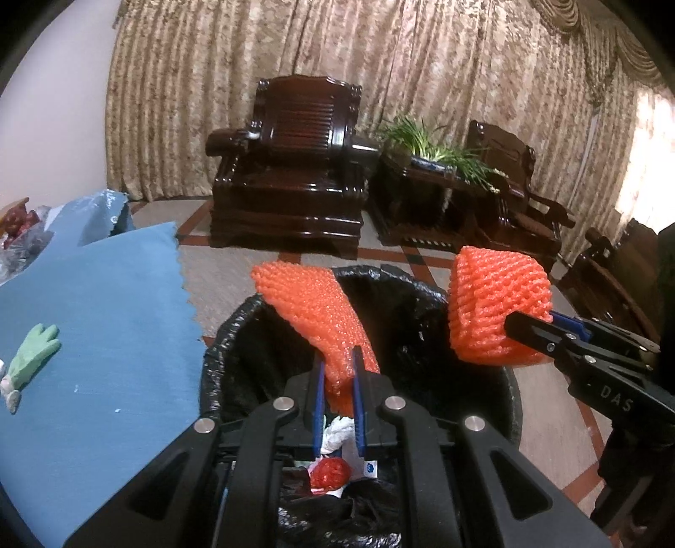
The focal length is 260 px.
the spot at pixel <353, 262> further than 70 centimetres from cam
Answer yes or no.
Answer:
Yes
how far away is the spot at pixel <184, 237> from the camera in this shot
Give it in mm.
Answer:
1342 millimetres
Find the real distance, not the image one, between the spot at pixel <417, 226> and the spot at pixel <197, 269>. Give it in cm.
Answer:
129 centimetres
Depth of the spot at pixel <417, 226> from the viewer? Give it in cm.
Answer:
156 centimetres
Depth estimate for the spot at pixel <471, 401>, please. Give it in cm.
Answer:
29 centimetres
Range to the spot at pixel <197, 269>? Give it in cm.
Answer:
114 centimetres
